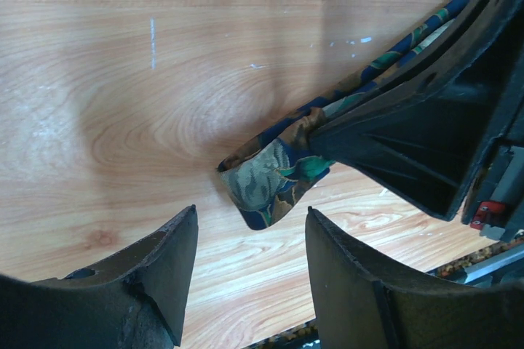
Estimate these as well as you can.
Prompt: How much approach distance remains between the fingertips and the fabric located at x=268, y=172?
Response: 1.1 inches in the pointing direction.

